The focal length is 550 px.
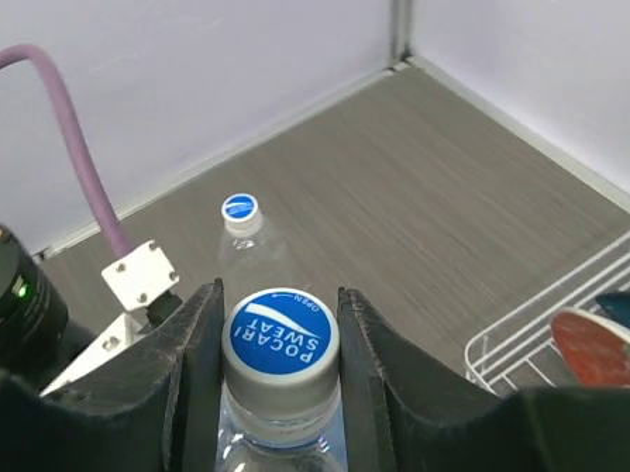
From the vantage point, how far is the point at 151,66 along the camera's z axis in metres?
0.70

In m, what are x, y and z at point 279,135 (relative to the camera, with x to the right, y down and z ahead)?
(-0.052, -0.147, 0.809)

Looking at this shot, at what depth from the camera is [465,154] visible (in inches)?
29.57

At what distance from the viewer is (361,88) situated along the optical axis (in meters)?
0.86

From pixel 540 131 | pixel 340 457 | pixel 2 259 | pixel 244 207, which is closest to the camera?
pixel 340 457

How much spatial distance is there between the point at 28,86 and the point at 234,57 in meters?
0.27

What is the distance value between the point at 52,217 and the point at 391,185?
469 mm

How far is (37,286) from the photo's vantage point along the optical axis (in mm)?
226

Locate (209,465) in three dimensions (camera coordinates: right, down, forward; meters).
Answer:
(-0.022, 0.049, 0.115)

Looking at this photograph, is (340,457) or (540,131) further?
(540,131)

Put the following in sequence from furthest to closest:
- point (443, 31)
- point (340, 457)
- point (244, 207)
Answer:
point (443, 31), point (244, 207), point (340, 457)

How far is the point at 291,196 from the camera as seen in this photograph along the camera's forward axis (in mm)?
734

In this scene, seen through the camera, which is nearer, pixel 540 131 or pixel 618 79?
pixel 618 79

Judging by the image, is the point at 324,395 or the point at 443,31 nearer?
the point at 324,395

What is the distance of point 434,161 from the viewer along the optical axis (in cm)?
74.7

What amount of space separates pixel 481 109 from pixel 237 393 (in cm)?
75.0

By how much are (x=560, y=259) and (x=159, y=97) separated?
0.54 meters

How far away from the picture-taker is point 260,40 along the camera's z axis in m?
0.77

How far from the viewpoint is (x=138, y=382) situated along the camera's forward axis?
8.2 centimetres

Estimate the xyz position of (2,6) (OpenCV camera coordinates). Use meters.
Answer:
(-0.328, -0.241, 0.561)

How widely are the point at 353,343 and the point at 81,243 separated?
0.68 m

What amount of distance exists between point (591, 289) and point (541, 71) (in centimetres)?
29.2

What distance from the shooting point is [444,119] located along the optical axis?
79.6 centimetres
